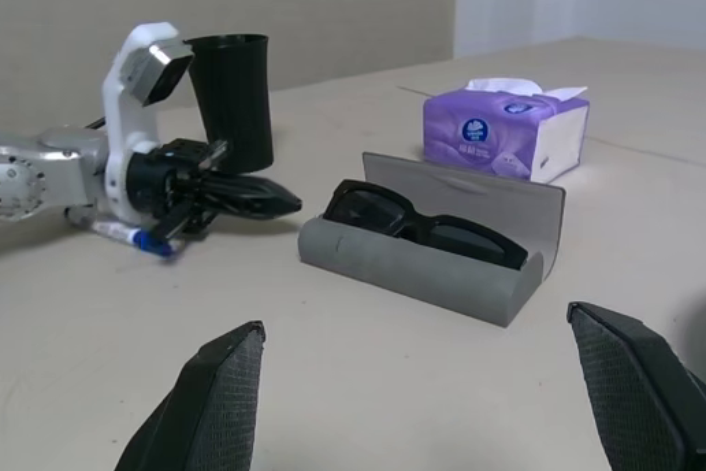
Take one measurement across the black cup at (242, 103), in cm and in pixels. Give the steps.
True span ≈ 6.4 cm
Edges: (199, 106), (267, 102)
Apparent span = √((267 - 199)² + (106 - 102)²) = 68 px
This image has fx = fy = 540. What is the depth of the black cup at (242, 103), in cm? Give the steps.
Depth = focal length × true span / apparent span = 540 × 6.4 / 68 = 50.8 cm
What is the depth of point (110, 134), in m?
0.365
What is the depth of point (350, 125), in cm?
65.1
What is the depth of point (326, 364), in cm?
28.6
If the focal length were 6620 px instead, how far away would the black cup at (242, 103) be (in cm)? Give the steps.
Depth = focal length × true span / apparent span = 6620 × 6.4 / 68 = 623.1 cm
